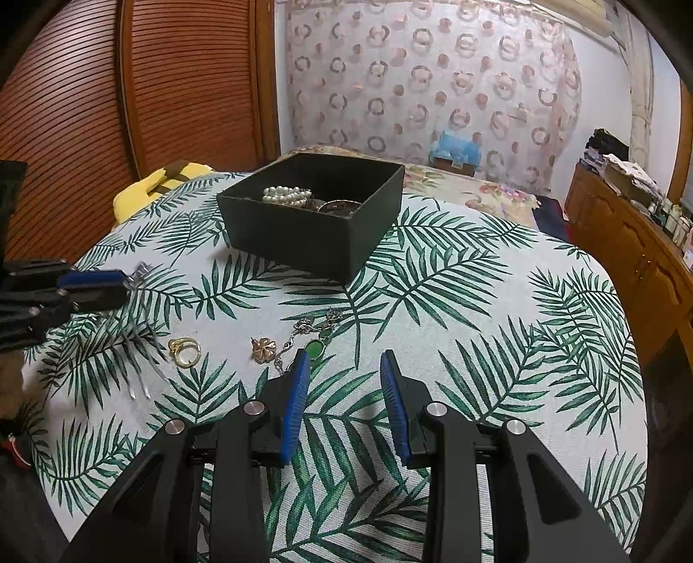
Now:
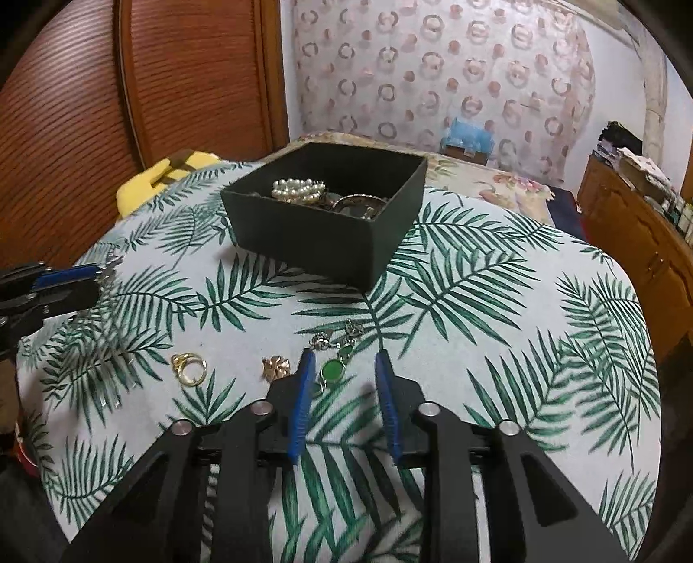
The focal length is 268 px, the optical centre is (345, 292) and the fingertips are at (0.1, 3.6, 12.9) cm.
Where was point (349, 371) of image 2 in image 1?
[328, 351]
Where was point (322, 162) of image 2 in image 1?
[310, 170]
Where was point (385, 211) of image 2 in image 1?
[360, 211]
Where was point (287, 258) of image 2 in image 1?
[276, 257]
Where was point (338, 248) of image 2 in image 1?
[320, 245]
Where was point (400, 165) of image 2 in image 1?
[380, 172]
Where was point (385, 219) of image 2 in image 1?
[361, 219]
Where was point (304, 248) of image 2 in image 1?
[291, 247]
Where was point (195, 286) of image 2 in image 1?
[191, 281]
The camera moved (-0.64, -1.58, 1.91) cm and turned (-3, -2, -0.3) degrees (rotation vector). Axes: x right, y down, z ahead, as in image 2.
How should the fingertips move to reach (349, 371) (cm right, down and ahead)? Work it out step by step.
In image 1: (328, 351)
Lens distortion: small
With the camera's turn undone = (328, 351) rotated by (3, 2, 0.3) degrees = (337, 336)
Disparity in y = 336 - 371 = -35 px
Pixels from centre = 336 - 292 = 44 px
Depth = (focal length * move down - pixels from centre * move ahead) / disparity = (268 * (-1.58) - 44 * 1.91) / (-35) = (-423.44 - 84.04) / (-35) = -507.48 / (-35) = 14.5 cm
Right of the camera = (x - centre x) * depth / focal length = (349 - 345) * 14.5 / 268 = 0.2 cm
Down from the camera = (y - centre y) * depth / focal length = (371 - 292) * 14.5 / 268 = 4.3 cm
Offset = (right, down, depth) - fingertips = (0.2, 4.3, 14.5) - (0.1, 3.6, 12.9) = (0.1, 0.7, 1.6) cm
Between the fingers? maybe
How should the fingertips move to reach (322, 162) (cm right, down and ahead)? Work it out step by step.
In image 1: (310, 170)
Lens distortion: small
With the camera's turn undone = (310, 170) rotated by (3, 2, 0.3) degrees = (319, 153)
Disparity in y = 153 - 162 = -9 px, too small to triangulate
Depth by eye ≈ 25.6 cm
Right of the camera ≈ -2.4 cm
Down from the camera ≈ -13.6 cm
Offset = (right, down, depth) - fingertips = (-2.4, -13.6, 25.6) - (0.1, 3.6, 12.9) = (-2.5, -17.2, 12.7) cm
Between the fingers? no
